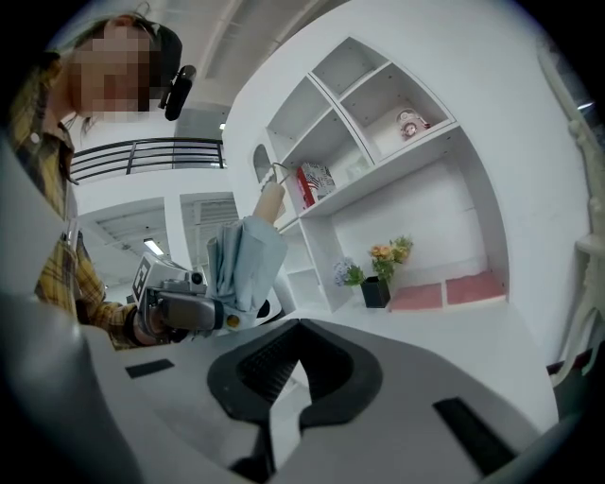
What is the depth value of the flower pot at (375, 290)?
=> ~52.7 centimetres
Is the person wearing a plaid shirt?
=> Yes, a yellow and dark plaid shirt.
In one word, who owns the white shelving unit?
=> Unknown
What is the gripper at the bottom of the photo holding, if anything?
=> The black gripper at the bottom doesn't appear to be holding any object.
What's the range from the camera to the shelves at (378, 143)?
=> ~53.2 centimetres
